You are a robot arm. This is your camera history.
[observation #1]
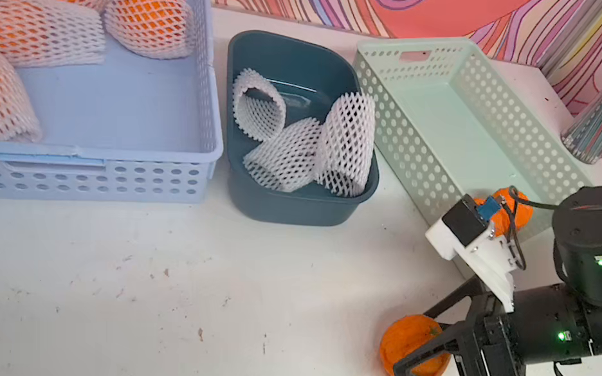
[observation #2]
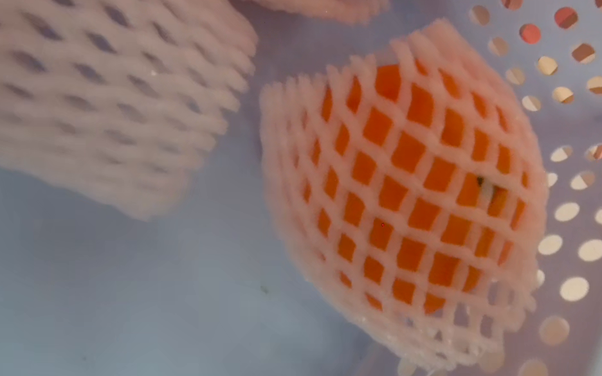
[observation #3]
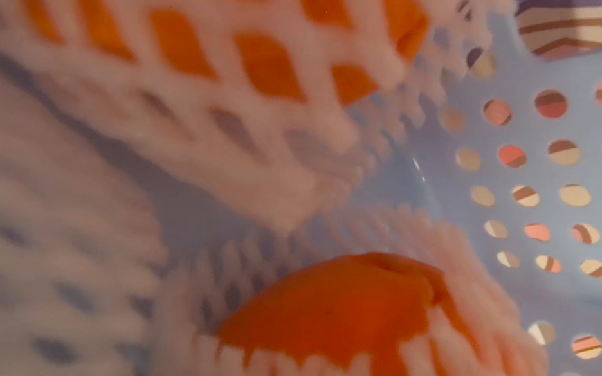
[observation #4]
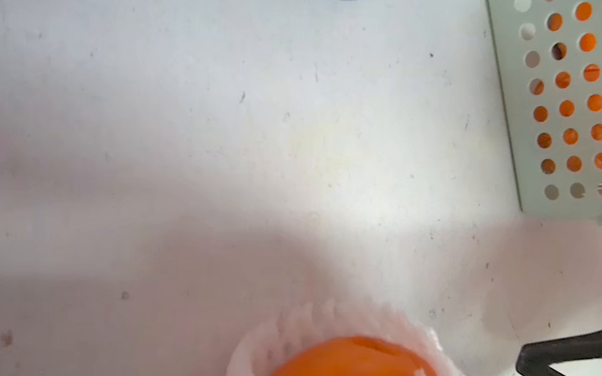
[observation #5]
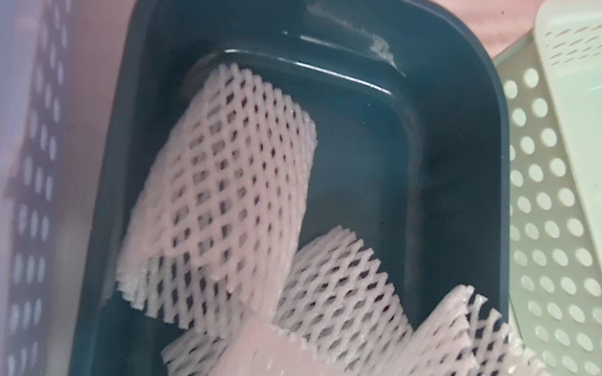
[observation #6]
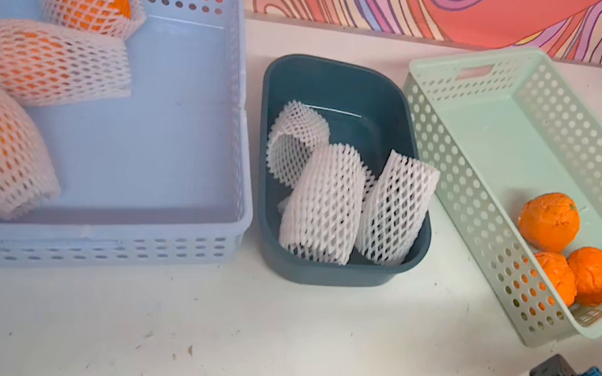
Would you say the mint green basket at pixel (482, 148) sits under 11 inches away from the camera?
No.

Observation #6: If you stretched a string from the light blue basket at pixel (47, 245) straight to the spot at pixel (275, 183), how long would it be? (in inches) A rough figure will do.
Around 8 inches, point to point.

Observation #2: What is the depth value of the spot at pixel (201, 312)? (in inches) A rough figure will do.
Maybe 6 inches.

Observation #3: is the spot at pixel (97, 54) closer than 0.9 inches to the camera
No.

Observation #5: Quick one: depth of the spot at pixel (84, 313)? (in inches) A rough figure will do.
It's 6 inches away.

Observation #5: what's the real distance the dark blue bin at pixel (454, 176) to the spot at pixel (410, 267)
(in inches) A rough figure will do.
About 2 inches apart.

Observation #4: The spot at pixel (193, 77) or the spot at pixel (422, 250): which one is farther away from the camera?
The spot at pixel (422, 250) is deeper.

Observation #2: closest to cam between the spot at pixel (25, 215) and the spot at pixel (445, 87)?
The spot at pixel (445, 87), it seems.

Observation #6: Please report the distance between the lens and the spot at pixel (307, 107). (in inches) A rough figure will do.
19 inches, roughly.

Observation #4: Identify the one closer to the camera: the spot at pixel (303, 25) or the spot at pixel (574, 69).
The spot at pixel (303, 25) is in front.

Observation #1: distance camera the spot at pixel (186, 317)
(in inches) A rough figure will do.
Roughly 16 inches from the viewpoint.

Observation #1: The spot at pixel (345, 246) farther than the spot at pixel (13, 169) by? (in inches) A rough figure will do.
The spot at pixel (345, 246) is farther by 4 inches.

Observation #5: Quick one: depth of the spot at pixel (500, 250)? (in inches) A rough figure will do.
About 7 inches.

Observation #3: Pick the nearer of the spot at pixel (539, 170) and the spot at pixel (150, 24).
I'd say the spot at pixel (150, 24).

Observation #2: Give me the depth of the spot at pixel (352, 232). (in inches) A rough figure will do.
Close to 4 inches.

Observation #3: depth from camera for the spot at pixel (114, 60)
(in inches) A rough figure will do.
Close to 2 inches.

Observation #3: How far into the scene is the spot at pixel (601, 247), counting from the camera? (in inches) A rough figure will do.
It's roughly 5 inches from the lens.

